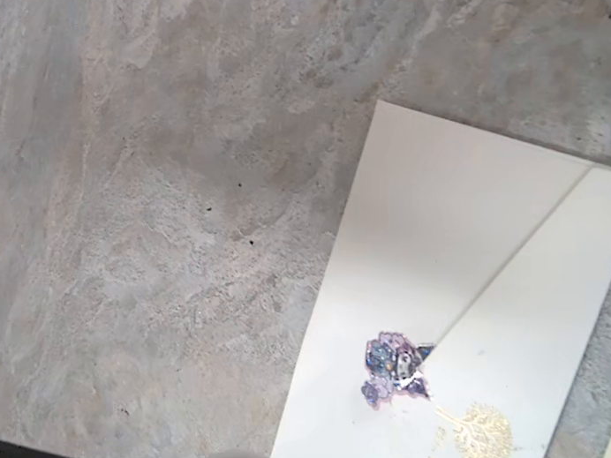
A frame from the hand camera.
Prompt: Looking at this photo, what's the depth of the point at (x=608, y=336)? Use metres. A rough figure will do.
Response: 0.22 metres, roughly.

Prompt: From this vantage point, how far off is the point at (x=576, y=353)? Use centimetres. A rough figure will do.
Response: The camera is 22 centimetres from the point at (x=576, y=353).

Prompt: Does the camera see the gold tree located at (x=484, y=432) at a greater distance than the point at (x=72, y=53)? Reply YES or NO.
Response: NO.

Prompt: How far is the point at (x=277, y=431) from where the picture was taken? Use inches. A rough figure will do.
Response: About 12 inches from the camera.

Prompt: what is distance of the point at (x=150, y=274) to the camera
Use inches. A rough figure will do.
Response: It's about 15 inches away.

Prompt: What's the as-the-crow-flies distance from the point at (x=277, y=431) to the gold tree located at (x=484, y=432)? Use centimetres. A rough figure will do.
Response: About 11 centimetres, straight-line.

